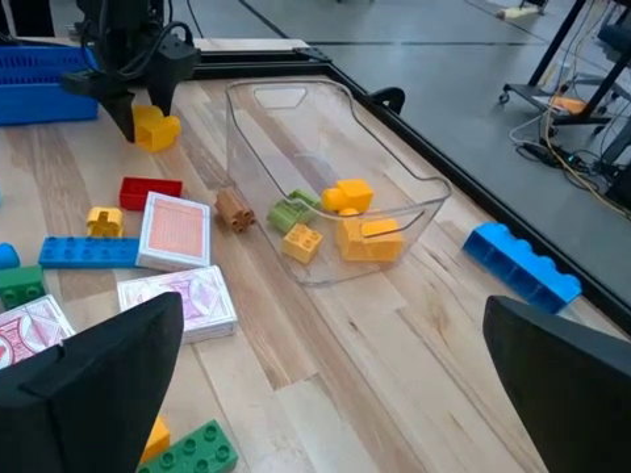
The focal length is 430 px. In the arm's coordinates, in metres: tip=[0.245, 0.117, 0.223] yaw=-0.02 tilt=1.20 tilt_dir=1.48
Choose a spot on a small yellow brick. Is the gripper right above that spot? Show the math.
Small yellow brick: pixel (303, 238)
Going straight down, the gripper lands: below the picture
Gap right in the picture ≈ 0.027 m
Gap up in the picture ≈ 0.234 m
Picture right, in the arm's axes = (cos(yaw), sin(yaw)) = (cos(-0.02), sin(-0.02)) = (1.000, -0.020)
Picture up, in the arm's axes = (-sin(yaw), cos(yaw)) = (0.020, 1.000)
Move = gap right × picture right + gap up × picture up = 0.027 × (1.000, -0.020) + 0.234 × (0.020, 1.000) = (0.032, 0.233) m
Goal = tip + move = (0.245, 0.117) + (0.032, 0.233) = (0.277, 0.350) m
Distance to move = √(0.032² + 0.233²) = 0.235 m
Lined up (within 0.02 m)? 0.235 ≥ 0.02, so no
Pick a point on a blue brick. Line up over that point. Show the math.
Blue brick: pixel (525, 270)
Going straight down, the gripper lands: below the picture
Gap right in the picture ≈ 0.289 m
Gap up in the picture ≈ 0.264 m
Picture right, in the arm's axes = (cos(yaw), sin(yaw)) = (cos(-0.02), sin(-0.02)) = (1.000, -0.020)
Picture up, in the arm's axes = (-sin(yaw), cos(yaw)) = (0.020, 1.000)
Move = gap right × picture right + gap up × picture up = 0.289 × (1.000, -0.020) + 0.264 × (0.020, 1.000) = (0.294, 0.258) m
Goal = tip + move = (0.245, 0.117) + (0.294, 0.258) = (0.539, 0.375) m
Distance to move = √(0.294² + 0.258²) = 0.391 m
Lined up before moving (within 0.02 m)? 0.391 ≥ 0.02, so no
